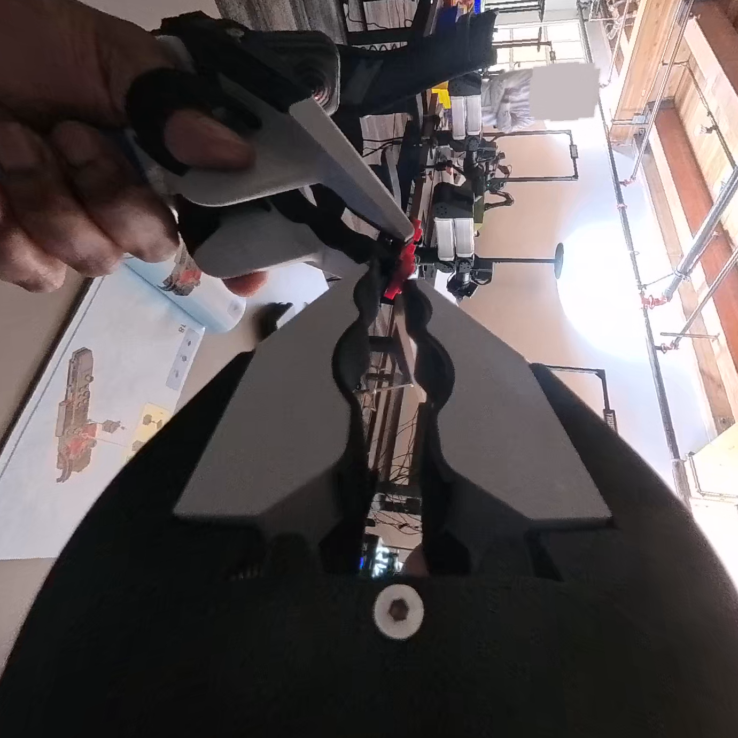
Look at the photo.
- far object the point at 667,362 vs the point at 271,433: point at 667,362
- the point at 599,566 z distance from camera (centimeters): 6
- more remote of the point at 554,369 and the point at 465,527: point at 554,369
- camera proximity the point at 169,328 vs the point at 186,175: point at 186,175
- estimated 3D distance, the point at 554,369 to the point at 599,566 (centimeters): 428
